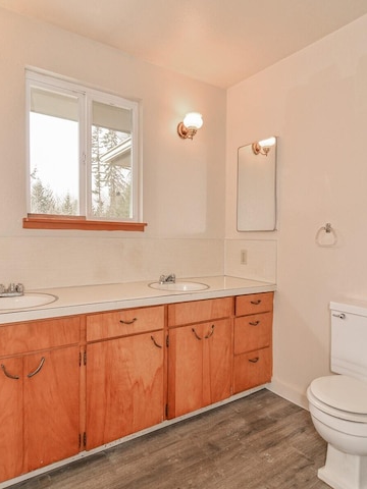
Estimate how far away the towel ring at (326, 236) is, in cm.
207.8
